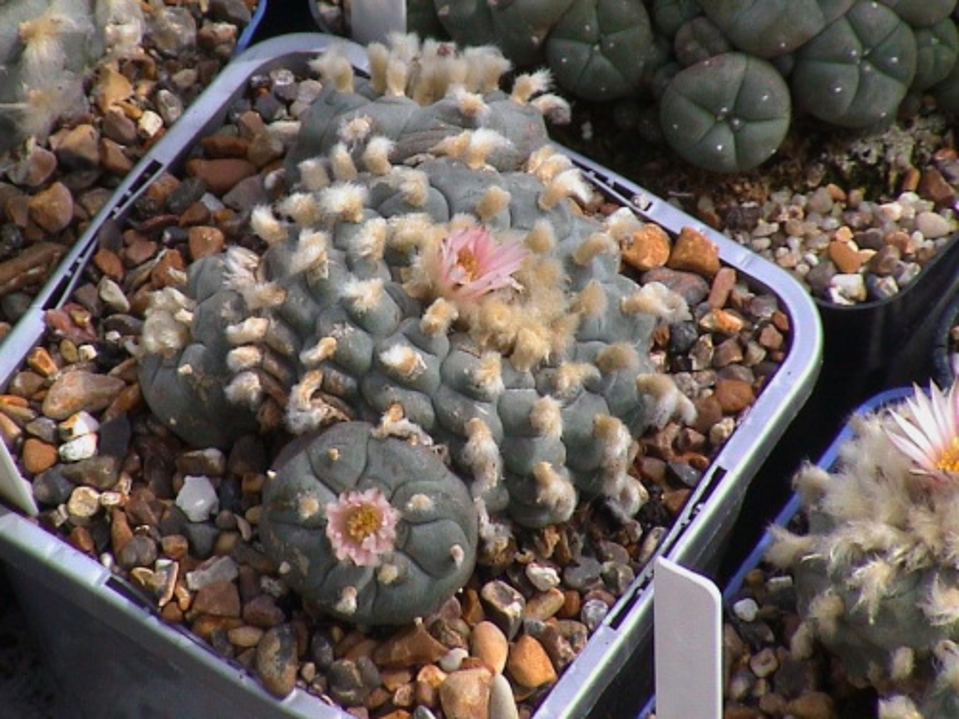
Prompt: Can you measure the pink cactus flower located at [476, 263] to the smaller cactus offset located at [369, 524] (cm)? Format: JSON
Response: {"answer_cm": 6.6}

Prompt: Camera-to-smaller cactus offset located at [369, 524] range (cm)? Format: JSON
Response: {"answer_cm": 48.6}

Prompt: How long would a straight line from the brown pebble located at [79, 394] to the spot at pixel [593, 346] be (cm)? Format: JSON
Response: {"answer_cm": 12.8}

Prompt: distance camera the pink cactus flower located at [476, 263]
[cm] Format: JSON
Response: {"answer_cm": 51.0}

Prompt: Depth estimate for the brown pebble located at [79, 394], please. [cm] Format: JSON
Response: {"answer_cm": 55.1}

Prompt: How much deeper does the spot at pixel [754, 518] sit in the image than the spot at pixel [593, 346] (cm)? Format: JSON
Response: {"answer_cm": 8.7}

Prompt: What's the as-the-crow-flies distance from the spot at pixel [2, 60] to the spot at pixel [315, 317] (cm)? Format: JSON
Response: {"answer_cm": 9.4}

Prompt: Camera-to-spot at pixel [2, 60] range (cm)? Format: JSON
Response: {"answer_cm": 52.0}

